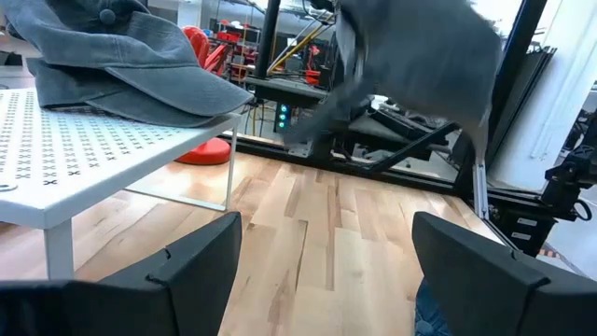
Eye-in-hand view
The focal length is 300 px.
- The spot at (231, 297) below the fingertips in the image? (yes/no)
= Yes.
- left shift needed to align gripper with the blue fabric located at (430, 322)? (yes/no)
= No.
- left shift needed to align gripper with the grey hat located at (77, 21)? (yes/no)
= Yes.
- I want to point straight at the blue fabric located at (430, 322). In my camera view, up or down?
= down
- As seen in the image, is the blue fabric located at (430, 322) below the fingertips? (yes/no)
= Yes.
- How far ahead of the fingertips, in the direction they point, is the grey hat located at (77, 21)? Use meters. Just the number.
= 0.25
